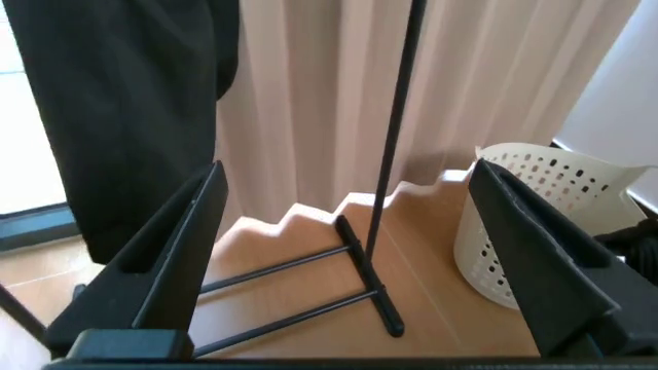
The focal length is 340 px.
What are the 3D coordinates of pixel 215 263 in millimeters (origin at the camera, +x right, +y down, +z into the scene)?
(-326, 229, 1003)

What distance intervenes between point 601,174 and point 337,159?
0.723 m

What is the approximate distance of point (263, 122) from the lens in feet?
2.719

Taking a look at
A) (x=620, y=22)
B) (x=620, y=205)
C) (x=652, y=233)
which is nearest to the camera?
(x=652, y=233)

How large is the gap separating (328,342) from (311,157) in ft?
1.664

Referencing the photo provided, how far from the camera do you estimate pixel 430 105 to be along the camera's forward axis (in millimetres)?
1024

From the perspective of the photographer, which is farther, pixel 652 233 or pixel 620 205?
pixel 620 205

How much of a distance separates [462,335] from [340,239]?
1.428 ft

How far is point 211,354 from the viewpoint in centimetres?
81.4

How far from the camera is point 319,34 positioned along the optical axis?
29.45 inches

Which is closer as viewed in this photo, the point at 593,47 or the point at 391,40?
the point at 391,40

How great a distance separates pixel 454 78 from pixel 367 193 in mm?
469

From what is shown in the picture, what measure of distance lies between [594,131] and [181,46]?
1447 mm

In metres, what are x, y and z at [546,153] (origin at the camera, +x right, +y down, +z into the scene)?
(0.646, -0.097, 0.963)

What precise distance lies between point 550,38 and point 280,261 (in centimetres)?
106.5

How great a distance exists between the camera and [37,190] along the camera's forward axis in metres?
1.014

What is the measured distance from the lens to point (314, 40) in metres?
0.759

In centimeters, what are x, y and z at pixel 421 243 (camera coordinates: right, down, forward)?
(31.5, 18.3, 109.0)

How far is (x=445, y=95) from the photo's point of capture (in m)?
0.995

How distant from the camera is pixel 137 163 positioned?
0.889 feet

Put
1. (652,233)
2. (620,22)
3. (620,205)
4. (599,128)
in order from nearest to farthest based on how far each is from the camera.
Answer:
(652,233), (620,205), (620,22), (599,128)

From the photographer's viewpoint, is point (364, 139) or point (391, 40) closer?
point (391, 40)

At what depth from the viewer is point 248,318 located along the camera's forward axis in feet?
2.912
